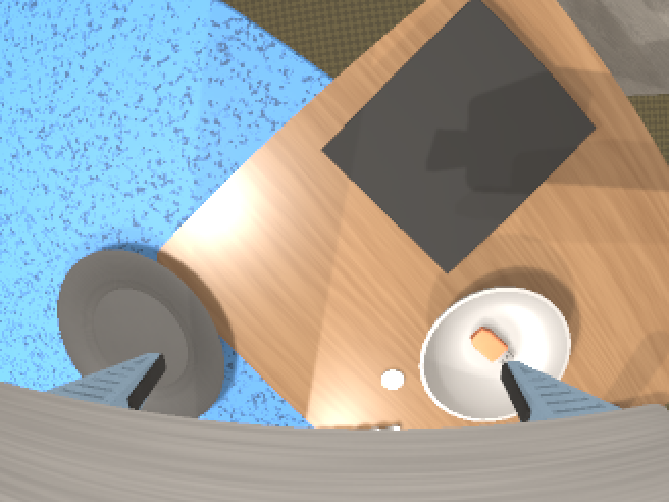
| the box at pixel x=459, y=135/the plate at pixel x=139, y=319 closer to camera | the box |
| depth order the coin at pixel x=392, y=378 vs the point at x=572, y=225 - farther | the coin at pixel x=392, y=378 |
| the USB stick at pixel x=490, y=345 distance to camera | 13.1 inches |
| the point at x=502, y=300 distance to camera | 12.9 inches |
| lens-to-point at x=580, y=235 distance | 12.3 inches |
